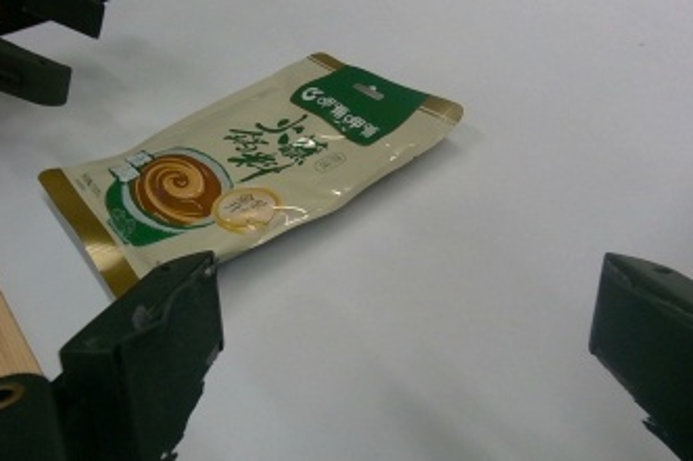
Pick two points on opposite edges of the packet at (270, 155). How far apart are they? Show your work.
Real size ≈ 18.4 cm
Opposite edges: (81, 238), (418, 92)
Size in the image = sqrt((418 - 81)^2 + (238 - 92)^2) = 367 px
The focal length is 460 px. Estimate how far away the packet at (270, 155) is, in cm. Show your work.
Distance from the camera = focal length * real size / size in the image = 460 * 18.4 / 367 = 23.1 cm
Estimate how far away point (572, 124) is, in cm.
25.2
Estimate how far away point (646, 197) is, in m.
0.22
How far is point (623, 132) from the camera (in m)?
0.25
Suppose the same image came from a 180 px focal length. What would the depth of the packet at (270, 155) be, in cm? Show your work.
Distance from the camera = focal length * real size / size in the image = 180 * 18.4 / 367 = 9.0 cm
